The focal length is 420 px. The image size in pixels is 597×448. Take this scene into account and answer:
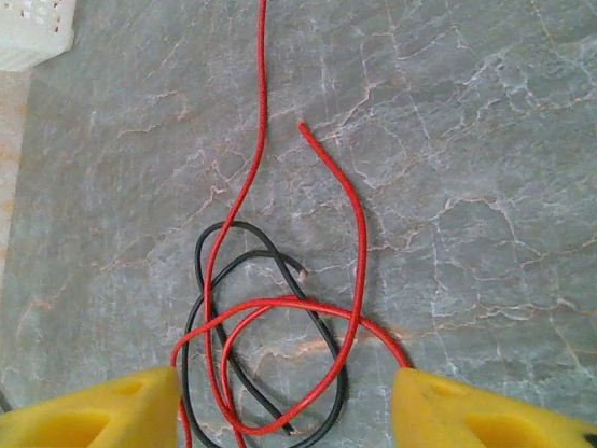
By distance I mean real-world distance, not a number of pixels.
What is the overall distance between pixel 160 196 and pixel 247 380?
139 millimetres

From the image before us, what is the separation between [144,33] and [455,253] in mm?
291

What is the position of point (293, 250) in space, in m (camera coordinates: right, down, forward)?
(-0.002, 0.012, 0.189)

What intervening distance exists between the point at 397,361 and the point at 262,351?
7.0cm

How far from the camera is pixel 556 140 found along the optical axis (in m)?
0.124

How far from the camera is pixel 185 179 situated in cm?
25.6

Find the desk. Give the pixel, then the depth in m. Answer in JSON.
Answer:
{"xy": [496, 138], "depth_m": 0.135}

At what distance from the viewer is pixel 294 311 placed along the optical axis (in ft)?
0.604

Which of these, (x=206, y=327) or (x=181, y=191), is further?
(x=181, y=191)

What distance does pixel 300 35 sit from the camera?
0.202 metres

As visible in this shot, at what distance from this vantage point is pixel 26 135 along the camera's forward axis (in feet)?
1.717

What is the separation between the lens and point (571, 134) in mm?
121

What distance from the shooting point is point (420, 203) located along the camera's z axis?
150 millimetres

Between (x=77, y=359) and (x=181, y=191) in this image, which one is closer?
(x=181, y=191)

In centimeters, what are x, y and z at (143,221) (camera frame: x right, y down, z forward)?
(-10.7, -0.2, 28.6)

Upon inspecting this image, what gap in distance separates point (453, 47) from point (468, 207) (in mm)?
57

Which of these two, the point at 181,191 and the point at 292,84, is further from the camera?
the point at 181,191

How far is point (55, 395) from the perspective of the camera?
0.365 m
